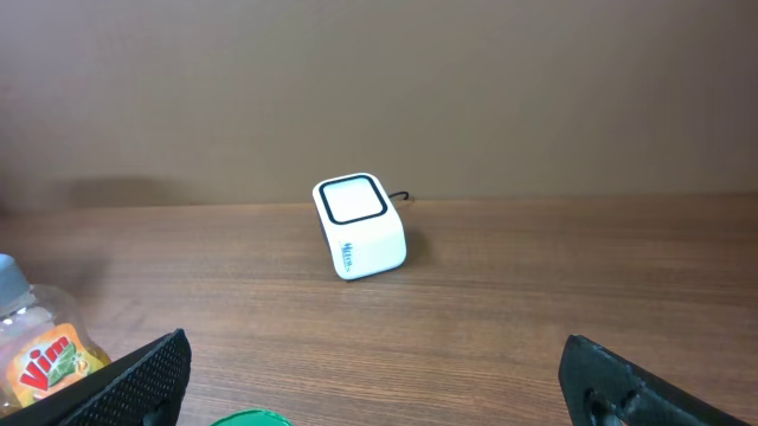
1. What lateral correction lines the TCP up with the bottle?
Something like 21.5 cm left.
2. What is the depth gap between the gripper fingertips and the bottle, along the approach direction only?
Around 11.6 cm forward.
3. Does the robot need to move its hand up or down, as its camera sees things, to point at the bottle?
Down in the wrist-cam view.
